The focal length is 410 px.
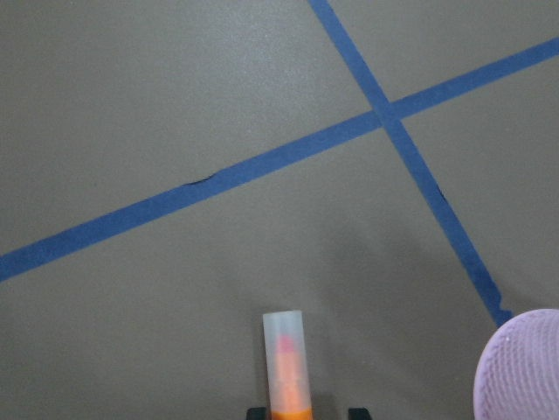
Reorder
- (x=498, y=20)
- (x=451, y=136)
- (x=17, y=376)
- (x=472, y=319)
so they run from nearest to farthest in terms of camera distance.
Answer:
(x=17, y=376) → (x=472, y=319) → (x=451, y=136) → (x=498, y=20)

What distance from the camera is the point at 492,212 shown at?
19.6 centimetres

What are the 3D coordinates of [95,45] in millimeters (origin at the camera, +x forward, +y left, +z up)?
(194, 88, 80)

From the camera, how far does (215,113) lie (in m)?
0.19

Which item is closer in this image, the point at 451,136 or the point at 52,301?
the point at 52,301

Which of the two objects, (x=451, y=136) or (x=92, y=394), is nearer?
(x=92, y=394)

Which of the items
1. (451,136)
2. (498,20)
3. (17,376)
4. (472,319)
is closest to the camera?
(17,376)

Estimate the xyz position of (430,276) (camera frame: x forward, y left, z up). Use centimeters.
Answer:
(18.3, -6.8, -2.9)

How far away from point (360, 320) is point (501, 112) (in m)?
0.13

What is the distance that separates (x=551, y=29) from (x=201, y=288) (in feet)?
0.80

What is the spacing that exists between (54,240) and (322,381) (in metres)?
0.12

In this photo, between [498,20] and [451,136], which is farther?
[498,20]

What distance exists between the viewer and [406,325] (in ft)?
0.58

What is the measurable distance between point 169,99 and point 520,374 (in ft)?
0.63

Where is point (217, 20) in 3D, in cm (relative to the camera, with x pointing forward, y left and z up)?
(20.6, 3.2, 9.7)

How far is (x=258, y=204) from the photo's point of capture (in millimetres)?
183

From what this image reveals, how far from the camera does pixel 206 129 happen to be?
0.622 ft

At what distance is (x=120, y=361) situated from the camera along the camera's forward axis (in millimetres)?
159

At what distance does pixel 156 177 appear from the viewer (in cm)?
18.1

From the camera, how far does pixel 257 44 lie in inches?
8.09

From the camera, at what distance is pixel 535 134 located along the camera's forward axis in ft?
0.69

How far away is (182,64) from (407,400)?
18.2 centimetres

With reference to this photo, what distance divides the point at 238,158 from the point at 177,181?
1.16 inches
